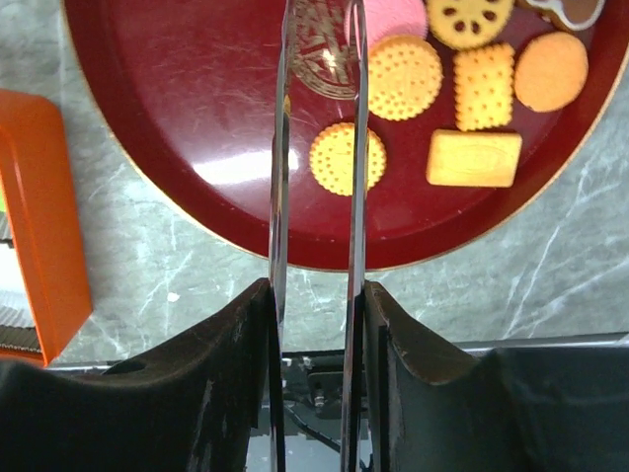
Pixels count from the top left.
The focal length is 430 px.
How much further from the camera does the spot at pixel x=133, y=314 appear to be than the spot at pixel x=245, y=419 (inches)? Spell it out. eleven inches
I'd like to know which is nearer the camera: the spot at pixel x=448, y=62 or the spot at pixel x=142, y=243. the spot at pixel x=448, y=62
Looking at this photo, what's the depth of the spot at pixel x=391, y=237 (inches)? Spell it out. twelve inches
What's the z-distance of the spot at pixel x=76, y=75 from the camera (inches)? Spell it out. eleven inches
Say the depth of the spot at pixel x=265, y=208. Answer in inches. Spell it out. twelve inches
